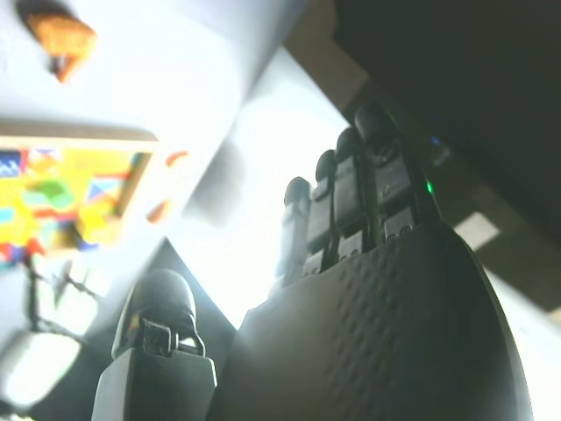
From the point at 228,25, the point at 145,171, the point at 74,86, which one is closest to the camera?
the point at 74,86

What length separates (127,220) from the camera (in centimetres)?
46.9

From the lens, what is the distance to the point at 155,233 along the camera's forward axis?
1.977 feet

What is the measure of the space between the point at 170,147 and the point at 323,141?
0.259 metres

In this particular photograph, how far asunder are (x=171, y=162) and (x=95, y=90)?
0.166m

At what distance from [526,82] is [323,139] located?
44.2cm

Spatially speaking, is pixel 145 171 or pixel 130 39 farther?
pixel 145 171

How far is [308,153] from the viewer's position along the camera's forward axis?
53.0 cm

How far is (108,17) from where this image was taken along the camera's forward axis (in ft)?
0.875

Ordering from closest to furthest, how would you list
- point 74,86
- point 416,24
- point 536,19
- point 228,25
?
point 74,86
point 228,25
point 536,19
point 416,24

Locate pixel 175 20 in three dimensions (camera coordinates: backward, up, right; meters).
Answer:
(-0.313, 0.220, -0.135)

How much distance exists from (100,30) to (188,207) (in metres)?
0.394

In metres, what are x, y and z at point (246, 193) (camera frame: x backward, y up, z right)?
(-0.581, 0.051, -0.103)

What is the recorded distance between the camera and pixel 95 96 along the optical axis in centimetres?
31.4

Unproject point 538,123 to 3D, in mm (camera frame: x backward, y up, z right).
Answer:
(-590, 201, 509)

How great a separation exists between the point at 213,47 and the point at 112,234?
1.053 feet

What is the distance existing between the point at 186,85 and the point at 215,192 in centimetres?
24.8

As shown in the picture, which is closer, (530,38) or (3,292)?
(3,292)

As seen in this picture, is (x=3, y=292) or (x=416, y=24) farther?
(x=416, y=24)

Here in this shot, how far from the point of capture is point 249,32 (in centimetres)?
39.6

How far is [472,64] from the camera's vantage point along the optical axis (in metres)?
0.653

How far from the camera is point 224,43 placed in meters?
0.381

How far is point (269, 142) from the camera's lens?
0.536m
